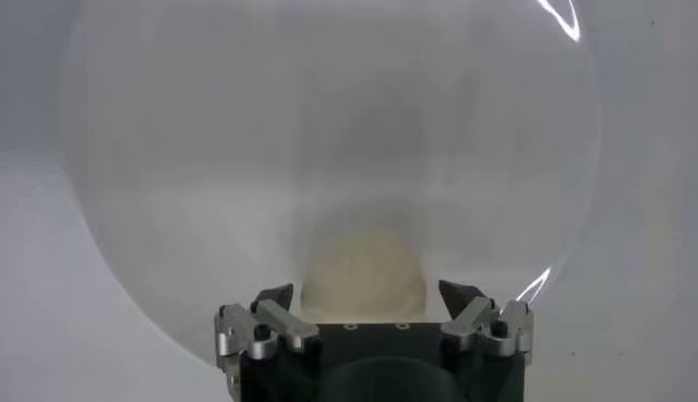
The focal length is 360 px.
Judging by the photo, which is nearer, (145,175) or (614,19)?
(145,175)

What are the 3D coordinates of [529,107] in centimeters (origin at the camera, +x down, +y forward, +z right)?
(-6.6, 23.6, 11.7)

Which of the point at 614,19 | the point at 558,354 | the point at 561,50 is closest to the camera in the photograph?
the point at 561,50

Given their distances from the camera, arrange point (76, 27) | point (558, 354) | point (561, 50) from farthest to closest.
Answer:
point (558, 354), point (561, 50), point (76, 27)

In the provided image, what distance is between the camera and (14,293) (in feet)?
0.71

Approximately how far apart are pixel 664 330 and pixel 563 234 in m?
0.15

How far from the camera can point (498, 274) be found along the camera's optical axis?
251 millimetres

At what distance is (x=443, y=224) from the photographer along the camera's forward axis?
0.24 metres

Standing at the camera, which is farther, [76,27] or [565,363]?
[565,363]

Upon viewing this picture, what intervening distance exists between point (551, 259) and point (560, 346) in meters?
0.09

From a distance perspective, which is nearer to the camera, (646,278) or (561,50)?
(561,50)

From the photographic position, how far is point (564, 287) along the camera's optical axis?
0.28 meters

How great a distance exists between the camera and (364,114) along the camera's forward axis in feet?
0.74

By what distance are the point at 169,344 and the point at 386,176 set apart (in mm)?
178

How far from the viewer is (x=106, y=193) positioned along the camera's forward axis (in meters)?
0.21

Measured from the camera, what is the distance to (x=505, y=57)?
0.751ft

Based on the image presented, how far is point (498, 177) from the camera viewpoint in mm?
243

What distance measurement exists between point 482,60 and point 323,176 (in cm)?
12.6

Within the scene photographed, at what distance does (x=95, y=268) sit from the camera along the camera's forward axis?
22.0 cm

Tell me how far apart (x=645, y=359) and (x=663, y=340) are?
0.075ft

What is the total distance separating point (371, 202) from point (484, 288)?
102 millimetres

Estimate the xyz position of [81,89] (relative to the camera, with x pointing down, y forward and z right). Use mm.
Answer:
(-66, 200, -152)

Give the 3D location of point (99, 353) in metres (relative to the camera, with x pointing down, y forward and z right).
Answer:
(0.093, 0.227, -0.161)
